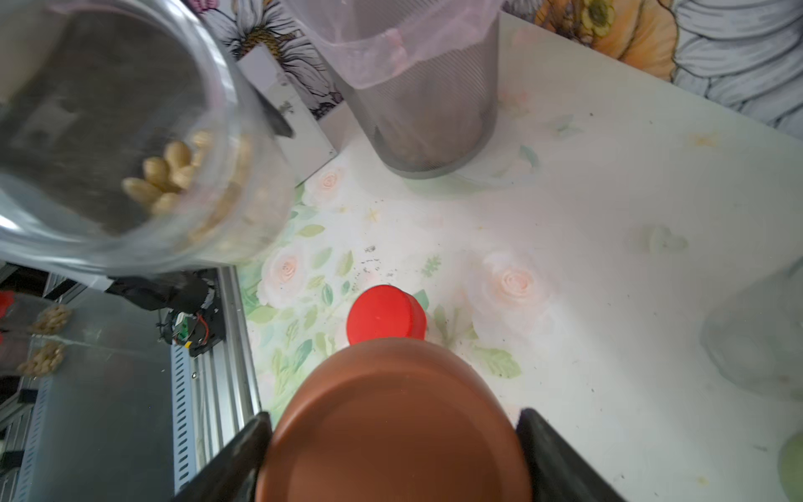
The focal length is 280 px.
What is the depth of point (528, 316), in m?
0.329
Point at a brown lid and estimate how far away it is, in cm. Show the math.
Position in the image: (394, 426)
Endpoints: (280, 420), (507, 420)
Size in pixels = 507 - 280 = 227 px
True size ≈ 6.3 cm
Distance = focal length * true size / size in pixels = 280 * 6.3 / 227 = 7.8 cm
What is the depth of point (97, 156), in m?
0.143
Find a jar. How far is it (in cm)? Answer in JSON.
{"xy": [118, 77], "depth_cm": 13.7}
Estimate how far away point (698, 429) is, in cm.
24.6
